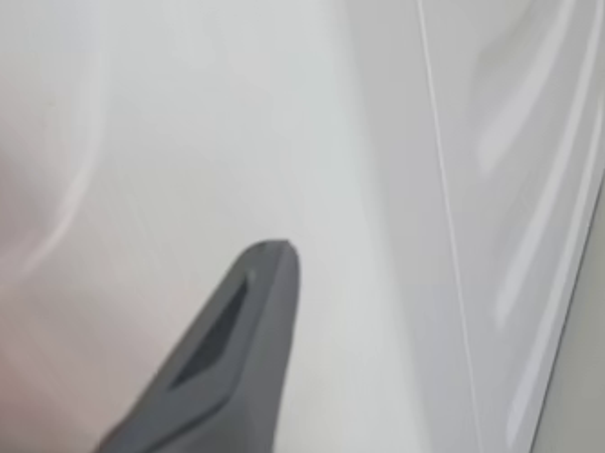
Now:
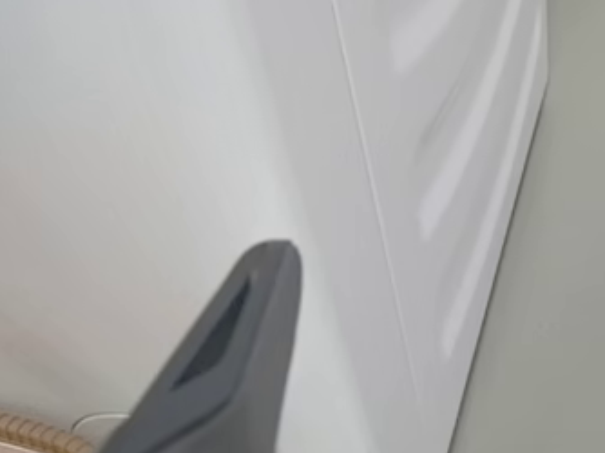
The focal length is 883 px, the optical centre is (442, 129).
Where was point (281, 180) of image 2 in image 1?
[383, 283]
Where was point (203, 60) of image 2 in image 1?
[322, 175]
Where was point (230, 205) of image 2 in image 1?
[333, 303]
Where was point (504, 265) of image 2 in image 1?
[563, 349]
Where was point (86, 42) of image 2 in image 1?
[215, 153]
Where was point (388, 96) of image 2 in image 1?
[473, 197]
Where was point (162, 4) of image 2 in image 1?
[290, 125]
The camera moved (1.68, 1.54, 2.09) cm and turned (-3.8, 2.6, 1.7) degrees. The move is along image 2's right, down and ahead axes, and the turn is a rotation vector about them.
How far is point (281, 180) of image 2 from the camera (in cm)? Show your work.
Match in image 1: (383, 283)
Lens distortion: small
Corrected for the turn = (383, 283) rotated by (3.8, -2.6, -1.7) degrees = (347, 226)
Disparity in x = 347 − 281 = 66 px
Pixels from centre = 347 − 442 = -95 px
Depth = (focal length × move right − pixels from centre × move ahead) / disparity = (883 × 1.68 − (-95) × 2.09) / 66 = (1483.44 − (-198.55)) / 66 = 1681.99 / 66 = 25.5 cm
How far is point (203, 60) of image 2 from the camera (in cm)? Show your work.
Match in image 1: (322, 175)
Lens distortion: small
Corrected for the turn = (322, 175) rotated by (3.8, -2.6, -1.7) degrees = (282, 121)
Disparity in x = 282 − 203 = 79 px
Pixels from centre = 282 − 442 = -160 px
Depth = (focal length × move right − pixels from centre × move ahead) / disparity = (883 × 1.68 − (-160) × 2.09) / 79 = (1483.44 − (-334.4)) / 79 = 1817.84 / 79 = 23.0 cm
